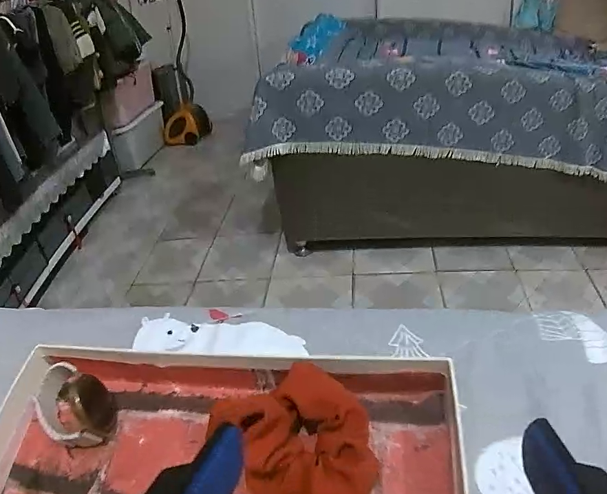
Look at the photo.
### Give the depth of the spot at (174, 125) relative to the camera.
[a] 170 centimetres
[b] 298 centimetres
[b] 298 centimetres

### distance camera the spot at (99, 50)
[a] 1826 centimetres
[b] 863 centimetres
[c] 408 centimetres
[d] 193 centimetres
[d] 193 centimetres

### I want to know how far the spot at (326, 135) is from the spot at (99, 50).
[a] 222 centimetres
[b] 152 centimetres
[c] 71 centimetres
[d] 104 centimetres
[b] 152 centimetres

### Find the real distance, not the image one, between the spot at (462, 6) and the spot at (365, 209).
[a] 224 centimetres
[b] 128 centimetres
[c] 393 centimetres
[a] 224 centimetres

### Along the viewing direction, how far away is the spot at (83, 184)?
[a] 450 centimetres
[b] 148 centimetres
[c] 310 centimetres
[d] 214 centimetres
[d] 214 centimetres

### How much distance separates the camera from the spot at (249, 47)?
[a] 699 centimetres
[b] 463 centimetres
[c] 307 centimetres
[d] 1054 centimetres
[c] 307 centimetres

### Depth reading at the spot at (462, 6)?
[a] 553 centimetres
[b] 267 centimetres
[c] 385 centimetres
[b] 267 centimetres

### Give me the depth of the spot at (365, 209).
[a] 427 centimetres
[b] 215 centimetres
[c] 303 centimetres
[d] 153 centimetres
[d] 153 centimetres

